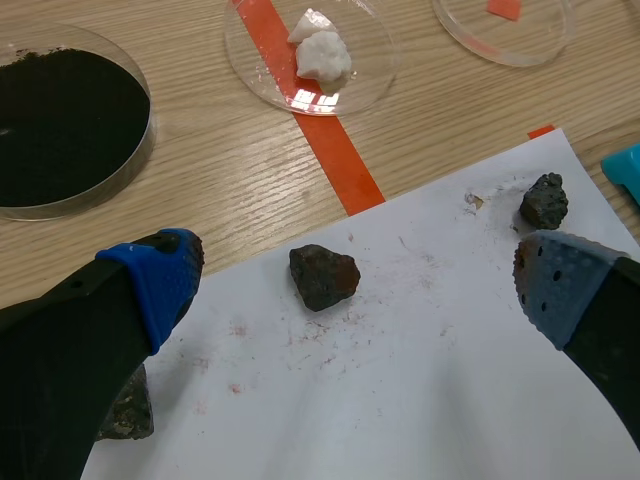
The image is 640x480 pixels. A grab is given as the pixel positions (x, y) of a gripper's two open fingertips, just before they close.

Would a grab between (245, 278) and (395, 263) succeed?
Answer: Yes

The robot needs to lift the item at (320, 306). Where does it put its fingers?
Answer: [[267, 240], [375, 308]]

